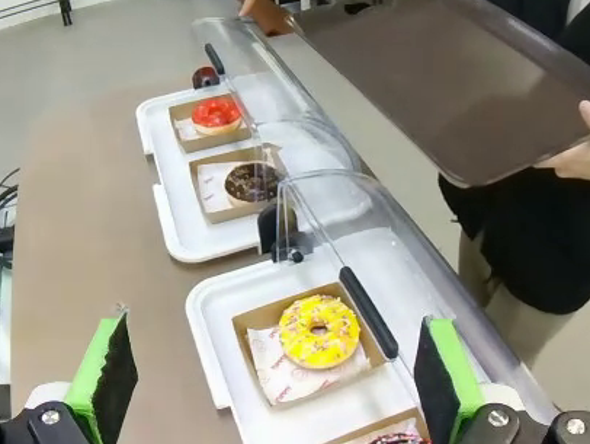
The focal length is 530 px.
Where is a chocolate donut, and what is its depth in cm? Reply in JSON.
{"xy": [252, 182], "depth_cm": 79.7}
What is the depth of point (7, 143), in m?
2.659
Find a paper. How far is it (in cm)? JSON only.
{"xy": [287, 382], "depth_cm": 56.5}
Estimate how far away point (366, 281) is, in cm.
66.5
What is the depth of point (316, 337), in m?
0.571
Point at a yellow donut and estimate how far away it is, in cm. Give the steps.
Location: (320, 331)
Edges: (279, 332), (359, 332)
Apparent size = 359 - 279 = 80 px
Real size ~ 9.2 cm
Depth = focal length * real size / apparent size = 530 * 9.2 / 80 = 61.0 cm
